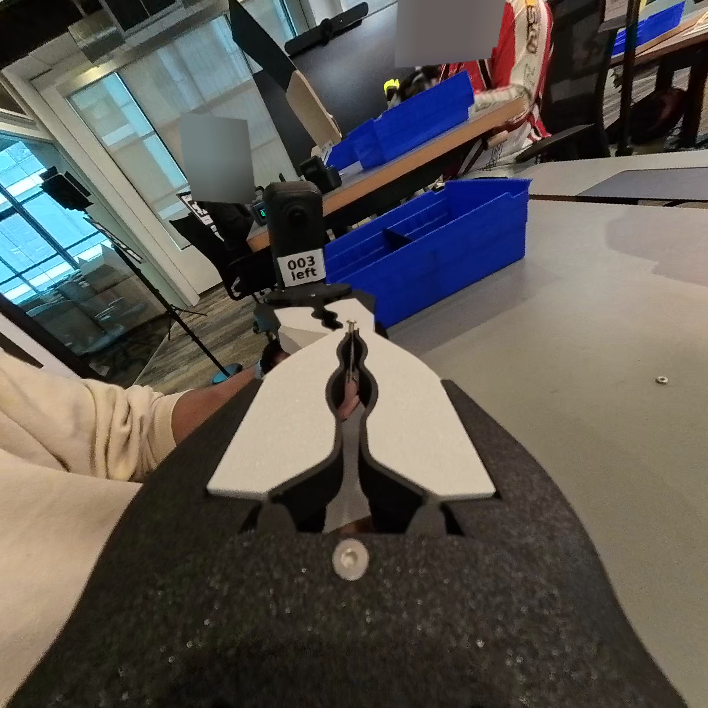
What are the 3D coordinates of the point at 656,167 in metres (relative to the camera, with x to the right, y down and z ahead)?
(0.491, -0.302, 0.482)

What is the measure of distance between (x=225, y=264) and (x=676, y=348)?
242.2 centimetres

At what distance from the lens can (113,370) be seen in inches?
134.07

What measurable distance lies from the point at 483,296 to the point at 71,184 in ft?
12.66

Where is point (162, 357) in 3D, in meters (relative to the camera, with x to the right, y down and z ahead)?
(-2.104, 0.043, 3.262)

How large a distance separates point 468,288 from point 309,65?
12.931 feet

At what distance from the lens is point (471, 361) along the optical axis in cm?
31.9

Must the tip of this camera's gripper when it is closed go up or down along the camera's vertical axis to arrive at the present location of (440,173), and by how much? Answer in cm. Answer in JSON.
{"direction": "up", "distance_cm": 45.7}

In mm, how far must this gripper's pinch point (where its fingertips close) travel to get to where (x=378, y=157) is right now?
864

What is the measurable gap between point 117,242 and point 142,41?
3021 mm

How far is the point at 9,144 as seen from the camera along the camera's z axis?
10.634 feet

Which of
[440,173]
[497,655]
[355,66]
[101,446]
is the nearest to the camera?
[497,655]

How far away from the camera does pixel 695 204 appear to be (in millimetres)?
380

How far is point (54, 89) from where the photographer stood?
3372mm

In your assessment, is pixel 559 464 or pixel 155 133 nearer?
pixel 559 464

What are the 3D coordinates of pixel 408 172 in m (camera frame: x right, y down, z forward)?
(0.135, -0.453, 0.742)

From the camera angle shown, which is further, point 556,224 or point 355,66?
point 355,66

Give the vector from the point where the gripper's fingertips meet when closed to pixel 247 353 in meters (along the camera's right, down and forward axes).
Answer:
(-0.858, 0.005, 2.263)

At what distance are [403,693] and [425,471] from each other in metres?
0.04

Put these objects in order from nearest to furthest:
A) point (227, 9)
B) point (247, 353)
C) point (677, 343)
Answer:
point (677, 343) → point (247, 353) → point (227, 9)

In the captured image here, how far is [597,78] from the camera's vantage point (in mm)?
1041

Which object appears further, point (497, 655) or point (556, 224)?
point (556, 224)

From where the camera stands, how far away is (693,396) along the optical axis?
20.6 cm

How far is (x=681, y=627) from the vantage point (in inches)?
5.34

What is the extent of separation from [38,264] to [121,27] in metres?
2.77

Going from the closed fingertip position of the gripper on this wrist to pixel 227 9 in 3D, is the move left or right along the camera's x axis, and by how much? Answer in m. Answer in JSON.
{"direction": "left", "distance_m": 1.477}

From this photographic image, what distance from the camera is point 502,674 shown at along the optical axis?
0.126 feet
